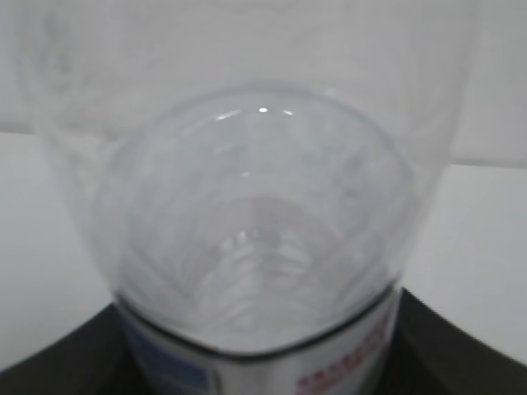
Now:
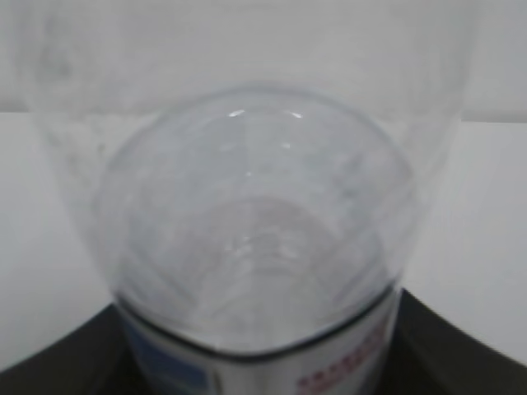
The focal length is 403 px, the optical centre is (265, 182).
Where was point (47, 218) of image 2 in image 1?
[27, 234]
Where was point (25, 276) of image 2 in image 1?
[7, 289]
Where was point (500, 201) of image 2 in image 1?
[434, 230]
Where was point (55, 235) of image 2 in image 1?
[35, 251]
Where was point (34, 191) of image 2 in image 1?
[14, 207]
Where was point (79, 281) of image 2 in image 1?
[59, 295]
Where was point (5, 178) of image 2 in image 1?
out of view
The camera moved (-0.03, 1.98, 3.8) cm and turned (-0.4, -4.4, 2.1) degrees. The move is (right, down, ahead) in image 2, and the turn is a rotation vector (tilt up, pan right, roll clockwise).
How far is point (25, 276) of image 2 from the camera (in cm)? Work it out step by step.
Match in image 1: (7, 289)
Lens distortion: small
With the camera's turn undone = (7, 289) rotated by (0.4, 4.4, -2.1) degrees = (53, 290)
Parallax in x = 53 - 25 = 28 px
Pixels from centre = 53 - 265 = -212 px
Depth = (focal length · move right - pixels from centre · move ahead) / parallax = (403 · (-0.03) - (-212) · 3.8) / 28 = (-12.09 - (-805.6)) / 28 = 793.51 / 28 = 28.3 cm
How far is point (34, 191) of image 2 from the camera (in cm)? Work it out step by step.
Match in image 1: (14, 207)
Lens distortion: small
With the camera's turn undone = (14, 207) rotated by (0.4, 4.4, -2.1) degrees = (56, 211)
Parallax in x = 56 - 34 = 22 px
Pixels from centre = 56 - 265 = -209 px
Depth = (focal length · move right - pixels from centre · move ahead) / parallax = (403 · (-0.03) - (-209) · 3.8) / 22 = (-12.09 - (-794.2)) / 22 = 782.11 / 22 = 35.6 cm
